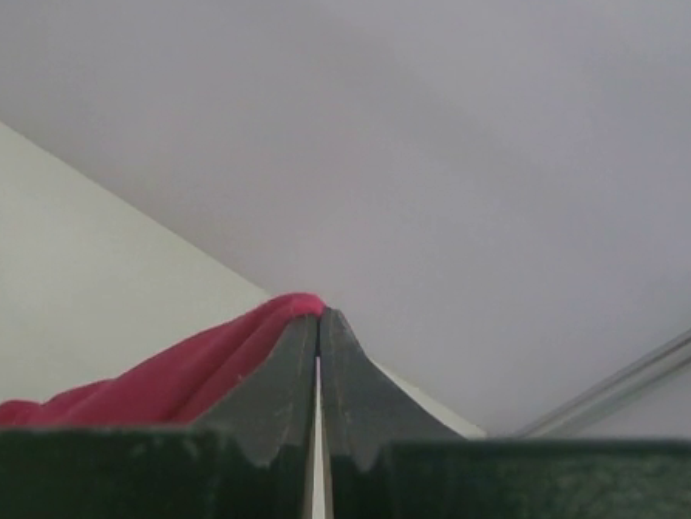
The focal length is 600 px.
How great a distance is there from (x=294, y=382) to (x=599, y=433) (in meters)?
0.88

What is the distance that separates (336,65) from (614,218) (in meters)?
0.37

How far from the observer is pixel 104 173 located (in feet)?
2.76

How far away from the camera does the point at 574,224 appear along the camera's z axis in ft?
2.40

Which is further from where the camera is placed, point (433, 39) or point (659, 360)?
point (659, 360)

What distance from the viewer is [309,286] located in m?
0.88

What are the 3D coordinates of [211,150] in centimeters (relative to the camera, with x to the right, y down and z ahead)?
(-17.6, -14.2, 77.6)

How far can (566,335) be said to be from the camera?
0.84 meters

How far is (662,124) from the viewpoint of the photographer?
63.7cm

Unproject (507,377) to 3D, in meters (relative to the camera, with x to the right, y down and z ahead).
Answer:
(0.240, 0.176, 0.909)

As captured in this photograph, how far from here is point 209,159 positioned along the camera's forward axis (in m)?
0.79

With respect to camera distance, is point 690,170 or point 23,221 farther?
point 23,221

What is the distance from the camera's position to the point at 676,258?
2.395 ft

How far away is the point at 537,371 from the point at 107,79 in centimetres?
71.4

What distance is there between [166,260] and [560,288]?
1.752 ft

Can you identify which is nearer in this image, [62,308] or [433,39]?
[433,39]

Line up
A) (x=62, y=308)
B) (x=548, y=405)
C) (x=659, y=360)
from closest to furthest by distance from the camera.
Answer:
(x=62, y=308), (x=659, y=360), (x=548, y=405)

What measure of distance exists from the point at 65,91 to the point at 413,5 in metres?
0.47

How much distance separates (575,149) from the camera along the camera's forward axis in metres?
0.67

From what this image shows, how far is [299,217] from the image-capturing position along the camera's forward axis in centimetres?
81.1

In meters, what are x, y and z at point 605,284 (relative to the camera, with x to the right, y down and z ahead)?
(0.328, 0.032, 0.773)

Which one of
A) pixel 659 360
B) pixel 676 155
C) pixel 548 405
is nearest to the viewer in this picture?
pixel 676 155

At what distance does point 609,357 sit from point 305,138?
514mm
